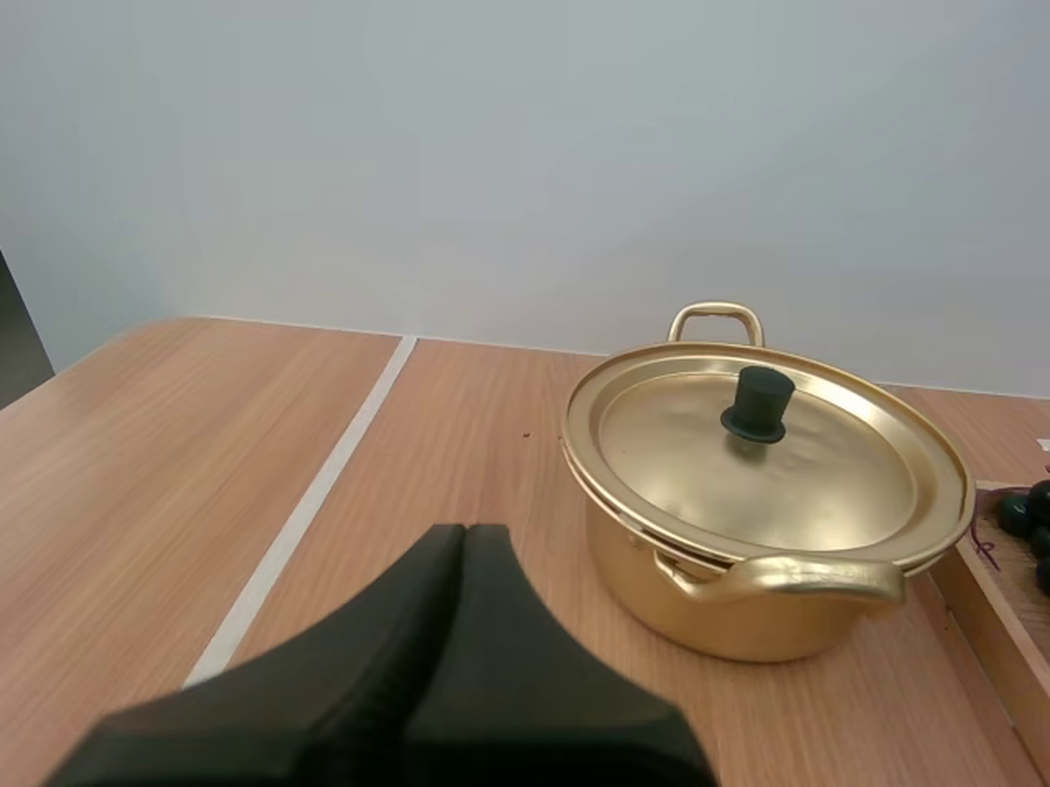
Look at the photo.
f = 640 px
Where is the black knob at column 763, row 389 located with respect to the camera? Answer as x, y, z in cm, with axes x right, y up, z forward.
(9.3, 0.1, 26.2)

Measured from the camera, what are the coordinates of the lid along x right, y up, z forward? Please use cm.
(6.2, -2.4, 26.6)

